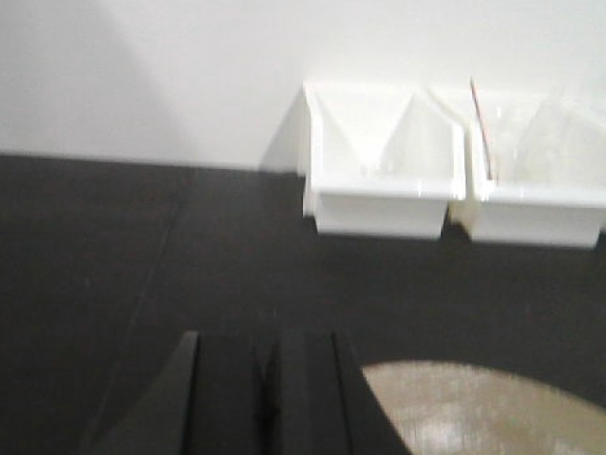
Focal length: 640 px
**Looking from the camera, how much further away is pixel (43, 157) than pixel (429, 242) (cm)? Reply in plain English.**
Roughly 15.9 centimetres.

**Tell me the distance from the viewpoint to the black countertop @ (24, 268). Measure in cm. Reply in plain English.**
I'd say 54.5 centimetres.

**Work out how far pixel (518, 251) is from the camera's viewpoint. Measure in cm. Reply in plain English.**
Approximately 65.6 centimetres.

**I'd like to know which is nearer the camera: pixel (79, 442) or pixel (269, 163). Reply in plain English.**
Should be pixel (79, 442).

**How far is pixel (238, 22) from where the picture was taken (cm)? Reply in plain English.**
77.8 centimetres, roughly.

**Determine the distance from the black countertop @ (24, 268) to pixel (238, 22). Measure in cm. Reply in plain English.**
Looks like 40.3 centimetres.

